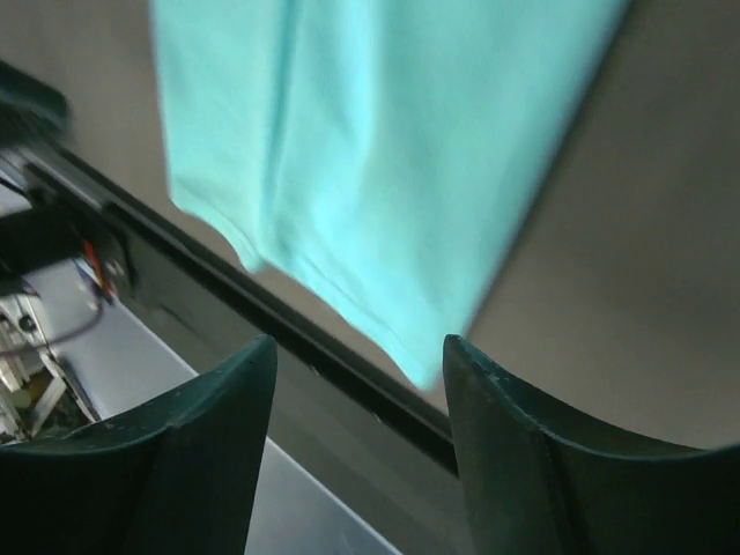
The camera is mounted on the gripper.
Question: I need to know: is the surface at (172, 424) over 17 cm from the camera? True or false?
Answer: False

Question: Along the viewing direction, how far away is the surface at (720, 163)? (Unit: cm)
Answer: 13 cm

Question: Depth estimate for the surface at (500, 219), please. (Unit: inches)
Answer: 7 in

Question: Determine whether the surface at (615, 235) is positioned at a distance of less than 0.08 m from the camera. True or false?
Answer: False

